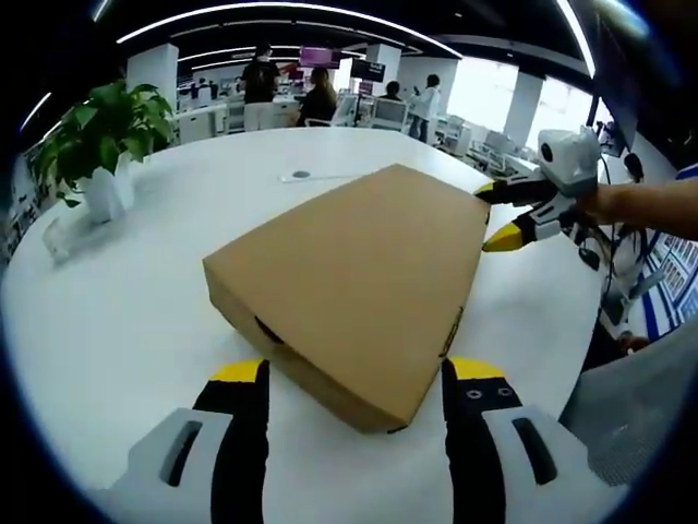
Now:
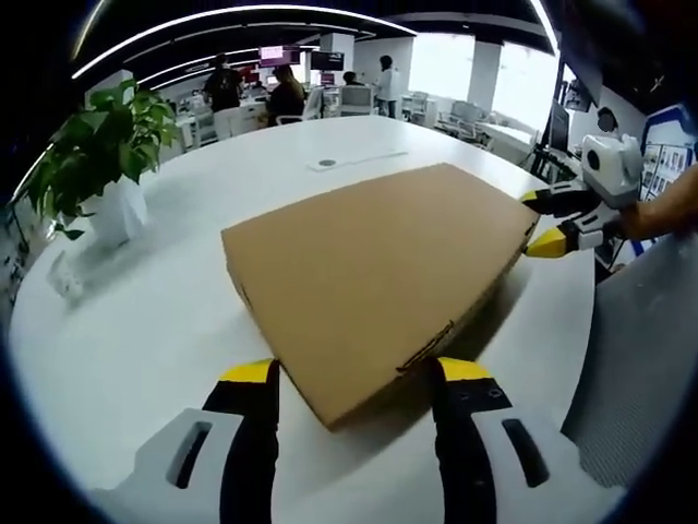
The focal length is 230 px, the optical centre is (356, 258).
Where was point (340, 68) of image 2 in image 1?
[380, 80]
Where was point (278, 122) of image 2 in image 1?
[306, 124]
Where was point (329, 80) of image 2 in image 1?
[367, 90]
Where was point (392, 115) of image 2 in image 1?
[423, 135]
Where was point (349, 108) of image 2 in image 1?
[381, 121]
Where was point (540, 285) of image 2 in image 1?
hidden
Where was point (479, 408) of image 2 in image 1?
on the gripper
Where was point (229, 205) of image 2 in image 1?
[191, 206]
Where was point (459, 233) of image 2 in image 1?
[295, 298]
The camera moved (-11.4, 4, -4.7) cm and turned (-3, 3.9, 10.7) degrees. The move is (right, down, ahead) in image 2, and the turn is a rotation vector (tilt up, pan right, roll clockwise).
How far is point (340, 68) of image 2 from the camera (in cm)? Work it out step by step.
Match in image 1: (380, 80)
Lens distortion: too large to triangulate
Depth by eye ~ 287.3 cm
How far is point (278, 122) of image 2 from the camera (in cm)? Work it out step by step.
Match in image 1: (306, 124)
Lens distortion: too large to triangulate
Depth by eye ~ 218.1 cm
